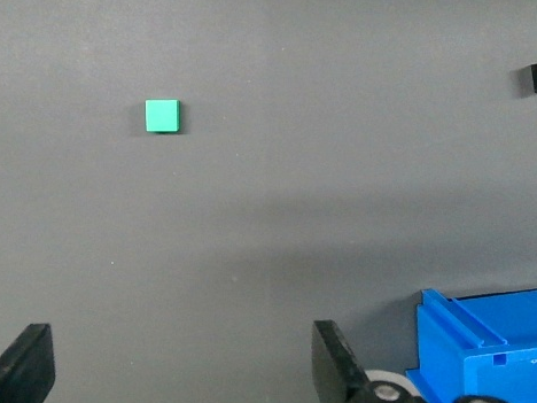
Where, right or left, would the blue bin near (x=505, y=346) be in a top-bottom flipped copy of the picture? right
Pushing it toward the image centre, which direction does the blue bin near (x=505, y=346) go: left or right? left
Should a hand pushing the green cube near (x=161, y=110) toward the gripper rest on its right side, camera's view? no
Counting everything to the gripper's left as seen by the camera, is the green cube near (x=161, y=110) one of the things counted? yes
